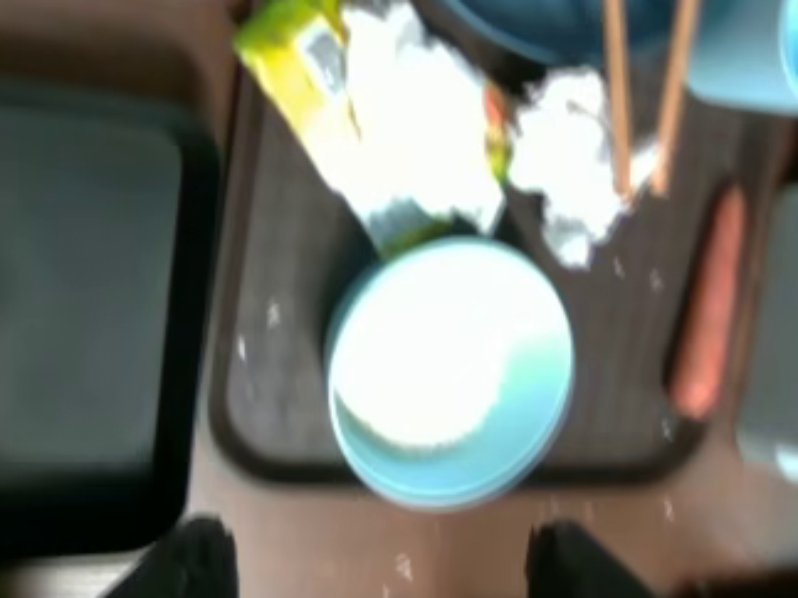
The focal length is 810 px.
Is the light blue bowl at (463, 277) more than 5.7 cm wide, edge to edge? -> Yep.
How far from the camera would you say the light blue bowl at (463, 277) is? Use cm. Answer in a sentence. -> Its depth is about 37.3 cm.
